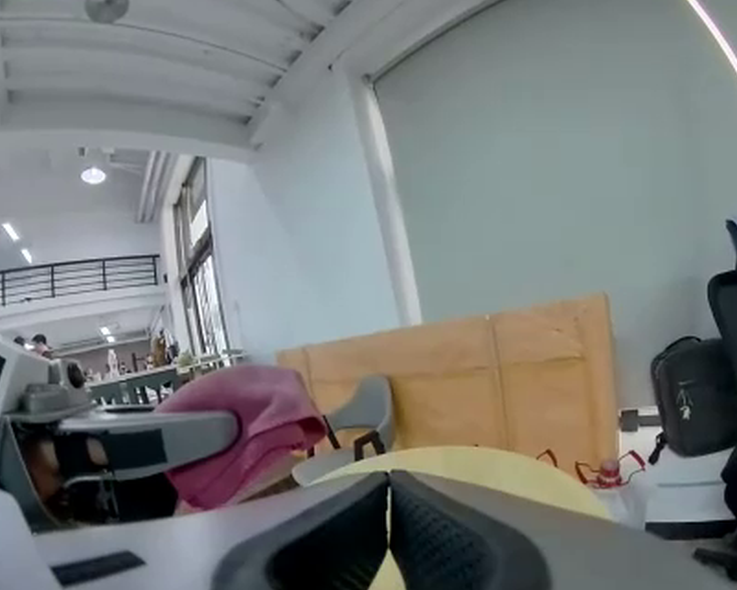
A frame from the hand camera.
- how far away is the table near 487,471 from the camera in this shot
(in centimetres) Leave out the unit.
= 45.2
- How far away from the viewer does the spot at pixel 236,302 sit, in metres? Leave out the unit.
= 2.774
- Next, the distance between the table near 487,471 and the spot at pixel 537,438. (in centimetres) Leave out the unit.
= 56.2
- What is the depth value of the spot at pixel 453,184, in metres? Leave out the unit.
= 1.339
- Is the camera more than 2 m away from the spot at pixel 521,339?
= No
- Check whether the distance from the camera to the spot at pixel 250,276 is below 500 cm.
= Yes
